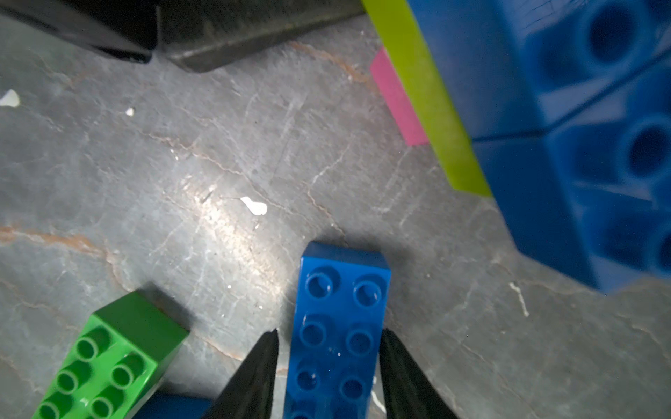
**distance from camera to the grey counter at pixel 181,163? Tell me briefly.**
About 0.101 m.

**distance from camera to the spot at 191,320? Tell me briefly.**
About 0.108 m.

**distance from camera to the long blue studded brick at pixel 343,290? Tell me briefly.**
About 0.080 m.

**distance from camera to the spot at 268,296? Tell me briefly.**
About 0.104 m.

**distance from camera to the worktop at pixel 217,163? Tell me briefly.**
About 0.100 m.

